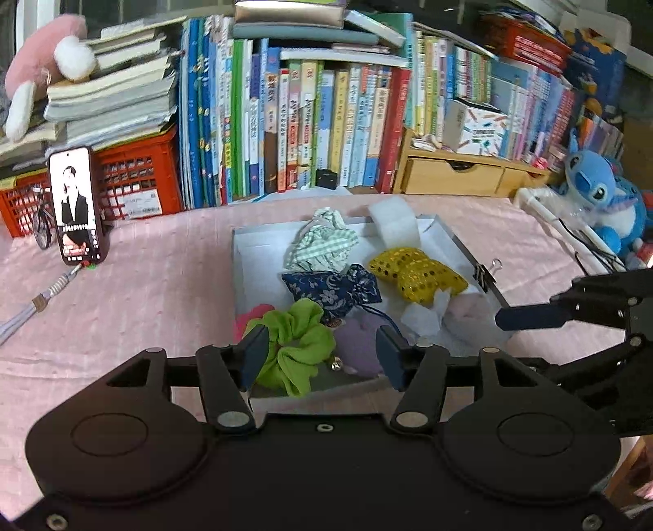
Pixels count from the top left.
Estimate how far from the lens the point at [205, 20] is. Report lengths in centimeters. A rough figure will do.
28 centimeters
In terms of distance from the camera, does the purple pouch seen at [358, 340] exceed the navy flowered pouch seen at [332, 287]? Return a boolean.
False
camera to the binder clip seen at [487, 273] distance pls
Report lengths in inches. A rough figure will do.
14 inches
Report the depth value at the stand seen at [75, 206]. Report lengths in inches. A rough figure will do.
12 inches
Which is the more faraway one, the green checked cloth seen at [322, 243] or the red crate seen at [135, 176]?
The red crate
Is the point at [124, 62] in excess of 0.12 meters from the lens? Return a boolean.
True
